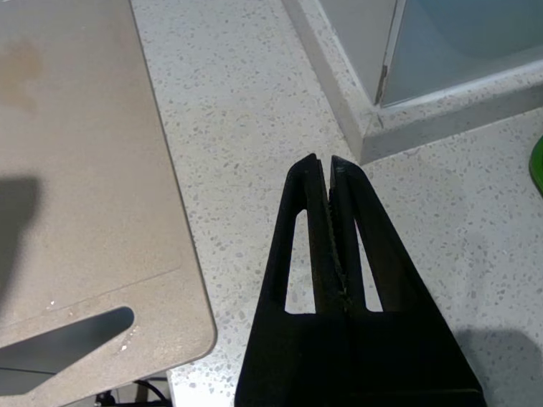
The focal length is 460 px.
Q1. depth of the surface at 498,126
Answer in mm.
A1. Approximately 350 mm.

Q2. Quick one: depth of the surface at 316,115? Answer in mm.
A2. Maybe 363 mm.

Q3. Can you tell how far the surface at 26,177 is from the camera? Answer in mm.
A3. Around 354 mm.

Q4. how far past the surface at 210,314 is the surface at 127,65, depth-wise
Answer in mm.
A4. The surface at 127,65 is 93 mm farther back.

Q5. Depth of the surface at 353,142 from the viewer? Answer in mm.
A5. It's roughly 337 mm from the lens.

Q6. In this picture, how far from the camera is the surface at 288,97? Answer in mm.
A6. The depth is 374 mm.

